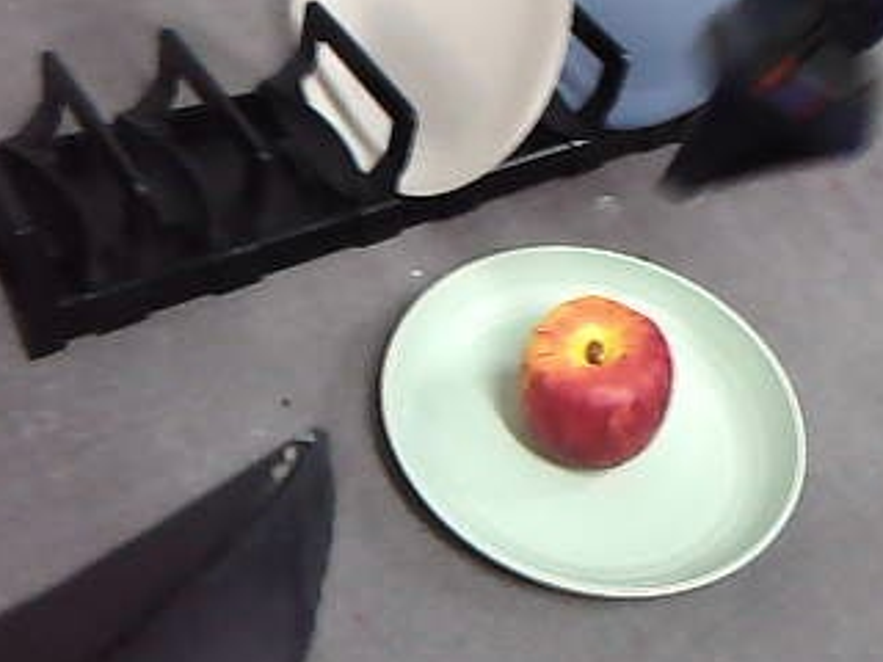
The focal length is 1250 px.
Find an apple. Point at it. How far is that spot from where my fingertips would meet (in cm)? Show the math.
Where the fingertips would meet: at (623, 466), depth ≈ 13.3 cm
Apple: at (594, 379), depth ≈ 54.0 cm
Forward = object depth − fingertip depth = 54.0 − 13.3 = 40.7 cm
Right of the fingertips ≈ -1.3 cm
Down from the fingertips ≈ 4.5 cm
Total distance = √(forward² + right² + down²) = √(40.7² + (-1.3)² + 4.5²) = 41.0 cm
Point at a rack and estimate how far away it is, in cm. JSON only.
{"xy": [136, 199], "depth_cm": 61.1}
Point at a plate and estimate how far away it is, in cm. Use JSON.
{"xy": [702, 492], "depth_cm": 58.3}
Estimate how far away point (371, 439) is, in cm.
56.9
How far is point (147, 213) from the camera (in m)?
0.610
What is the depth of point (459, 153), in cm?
64.0
